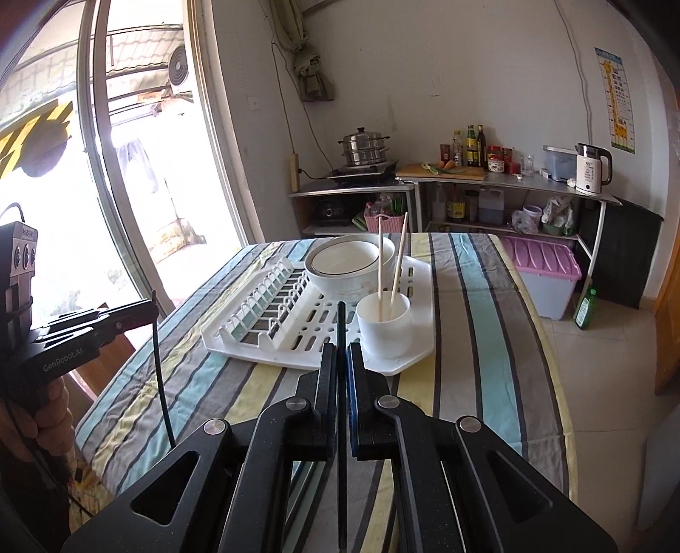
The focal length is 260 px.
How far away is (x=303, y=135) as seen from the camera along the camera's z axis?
1.466m

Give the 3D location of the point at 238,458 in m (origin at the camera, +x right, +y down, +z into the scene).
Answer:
(-0.031, 0.053, 0.063)

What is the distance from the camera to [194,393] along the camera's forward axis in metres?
0.328

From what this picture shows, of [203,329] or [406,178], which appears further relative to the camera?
[406,178]

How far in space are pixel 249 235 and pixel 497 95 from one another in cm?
167.9

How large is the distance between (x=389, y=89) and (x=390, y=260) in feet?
4.910

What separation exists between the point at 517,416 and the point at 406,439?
10.22 inches

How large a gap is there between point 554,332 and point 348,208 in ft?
4.564

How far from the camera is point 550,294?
1.014 meters

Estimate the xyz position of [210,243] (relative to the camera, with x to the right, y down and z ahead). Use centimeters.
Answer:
(-149.6, -49.2, 279.2)

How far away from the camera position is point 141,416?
28.9cm

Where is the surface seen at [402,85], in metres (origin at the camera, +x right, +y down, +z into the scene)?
(0.397, -1.228, 1.230)

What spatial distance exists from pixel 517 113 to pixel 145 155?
3.164m

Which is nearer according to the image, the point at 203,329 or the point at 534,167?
the point at 203,329

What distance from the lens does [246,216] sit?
134.1 centimetres

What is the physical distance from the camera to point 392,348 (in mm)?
310

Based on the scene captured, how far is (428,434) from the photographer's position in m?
0.062

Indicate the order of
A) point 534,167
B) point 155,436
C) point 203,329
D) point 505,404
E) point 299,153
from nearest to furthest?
point 505,404 < point 155,436 < point 203,329 < point 534,167 < point 299,153

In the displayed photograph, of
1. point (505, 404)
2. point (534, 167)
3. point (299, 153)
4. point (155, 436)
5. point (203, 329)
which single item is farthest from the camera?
point (299, 153)

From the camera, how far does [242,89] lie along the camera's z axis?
3.331 ft

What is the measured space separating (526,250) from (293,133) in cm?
151.8

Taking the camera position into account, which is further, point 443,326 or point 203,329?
point 203,329

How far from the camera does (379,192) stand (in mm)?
1355
